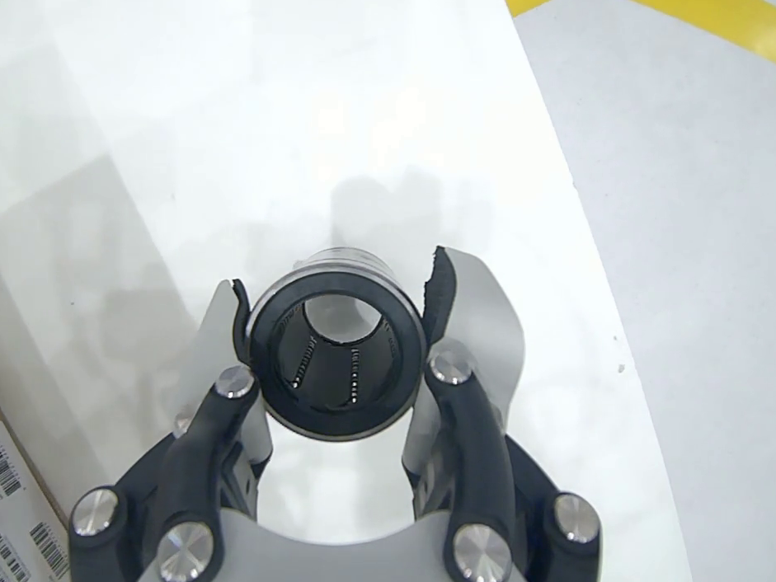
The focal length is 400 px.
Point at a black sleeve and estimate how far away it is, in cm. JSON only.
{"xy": [333, 365], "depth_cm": 12.5}
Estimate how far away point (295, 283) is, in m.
0.103
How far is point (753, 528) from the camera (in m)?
0.758
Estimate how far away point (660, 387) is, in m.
0.744
